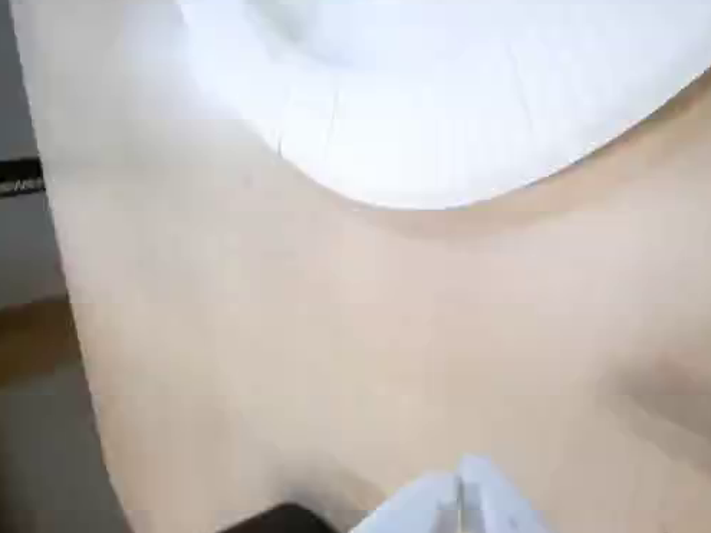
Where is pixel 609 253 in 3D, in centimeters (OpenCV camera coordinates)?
(4.2, -0.2, 8.5)

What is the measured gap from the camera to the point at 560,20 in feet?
0.255

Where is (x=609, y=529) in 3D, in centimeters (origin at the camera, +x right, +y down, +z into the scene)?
(4.9, 5.1, 9.7)

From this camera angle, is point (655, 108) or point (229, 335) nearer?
point (655, 108)

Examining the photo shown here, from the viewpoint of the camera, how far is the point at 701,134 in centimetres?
7.2

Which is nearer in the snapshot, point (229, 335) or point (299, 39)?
point (299, 39)

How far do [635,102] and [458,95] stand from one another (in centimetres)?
2.9

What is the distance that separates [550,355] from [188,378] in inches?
7.16

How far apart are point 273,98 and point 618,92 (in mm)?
78

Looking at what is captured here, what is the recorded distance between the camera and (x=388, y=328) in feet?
0.410

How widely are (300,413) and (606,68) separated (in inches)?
5.12

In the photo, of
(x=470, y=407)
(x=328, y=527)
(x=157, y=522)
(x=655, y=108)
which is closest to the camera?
(x=655, y=108)

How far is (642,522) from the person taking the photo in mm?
91

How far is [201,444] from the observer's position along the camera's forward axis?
0.236 meters

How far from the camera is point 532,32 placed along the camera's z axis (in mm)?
81

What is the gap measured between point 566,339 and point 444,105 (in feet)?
0.159

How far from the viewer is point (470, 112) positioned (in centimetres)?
9.1

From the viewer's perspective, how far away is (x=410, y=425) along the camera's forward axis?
128 millimetres

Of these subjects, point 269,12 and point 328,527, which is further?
point 328,527

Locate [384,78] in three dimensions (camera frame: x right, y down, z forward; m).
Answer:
(0.006, -0.038, 0.103)

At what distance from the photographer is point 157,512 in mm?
331

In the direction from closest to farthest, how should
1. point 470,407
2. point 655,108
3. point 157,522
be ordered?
point 655,108, point 470,407, point 157,522

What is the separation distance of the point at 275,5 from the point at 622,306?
0.103 metres
